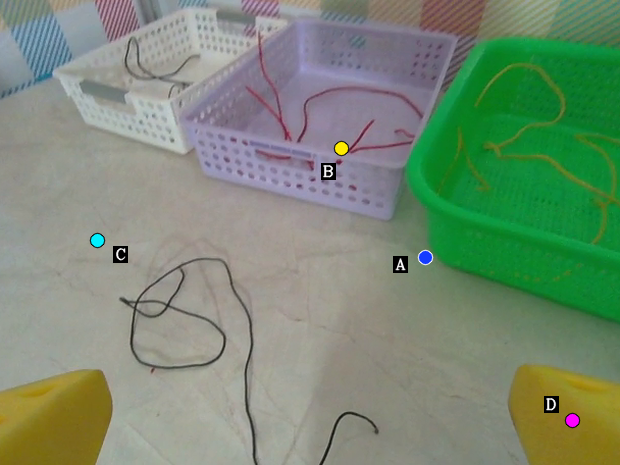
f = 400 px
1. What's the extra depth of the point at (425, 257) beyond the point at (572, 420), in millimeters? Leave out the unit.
321
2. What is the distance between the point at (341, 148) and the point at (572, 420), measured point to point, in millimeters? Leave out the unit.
473
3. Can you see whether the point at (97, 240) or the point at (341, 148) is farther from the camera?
point at (341, 148)
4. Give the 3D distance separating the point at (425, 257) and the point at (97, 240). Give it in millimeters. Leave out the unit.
342
